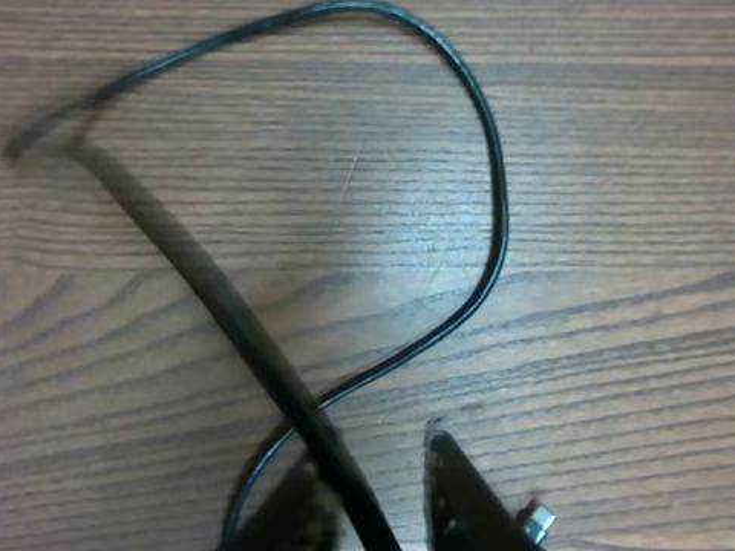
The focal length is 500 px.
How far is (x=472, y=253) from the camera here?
21.8cm

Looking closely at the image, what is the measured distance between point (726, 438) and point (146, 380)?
0.857 ft

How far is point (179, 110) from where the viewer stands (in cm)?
21.5

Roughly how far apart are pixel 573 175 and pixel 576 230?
0.025m

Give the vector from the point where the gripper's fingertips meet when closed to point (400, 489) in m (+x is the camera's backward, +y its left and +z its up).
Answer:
(-0.121, -0.011, -0.059)

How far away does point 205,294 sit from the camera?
21.4 cm

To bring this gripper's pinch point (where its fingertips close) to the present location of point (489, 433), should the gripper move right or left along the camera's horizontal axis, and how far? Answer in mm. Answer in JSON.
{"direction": "right", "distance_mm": 50}

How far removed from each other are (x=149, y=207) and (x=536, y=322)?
175mm

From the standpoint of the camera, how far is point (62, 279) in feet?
0.697

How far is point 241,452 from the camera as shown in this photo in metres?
0.214

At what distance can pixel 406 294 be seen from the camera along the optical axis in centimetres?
21.7

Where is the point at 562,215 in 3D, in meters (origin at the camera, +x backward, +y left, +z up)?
(-0.220, -0.088, 0.027)

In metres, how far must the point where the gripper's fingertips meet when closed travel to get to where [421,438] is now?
0.128

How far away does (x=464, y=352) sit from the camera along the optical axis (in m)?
0.217

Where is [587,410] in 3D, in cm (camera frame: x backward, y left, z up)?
(-21.9, -9.9, -6.1)

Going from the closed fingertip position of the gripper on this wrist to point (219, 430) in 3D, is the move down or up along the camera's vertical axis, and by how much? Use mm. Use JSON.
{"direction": "down", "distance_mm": 32}

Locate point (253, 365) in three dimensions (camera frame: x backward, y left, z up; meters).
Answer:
(-0.214, 0.048, -0.038)

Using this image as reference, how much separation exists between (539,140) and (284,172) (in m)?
0.114

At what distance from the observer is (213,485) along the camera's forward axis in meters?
0.213

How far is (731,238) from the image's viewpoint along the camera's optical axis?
0.727 ft

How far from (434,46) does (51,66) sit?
0.535ft

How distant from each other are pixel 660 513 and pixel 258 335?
199mm
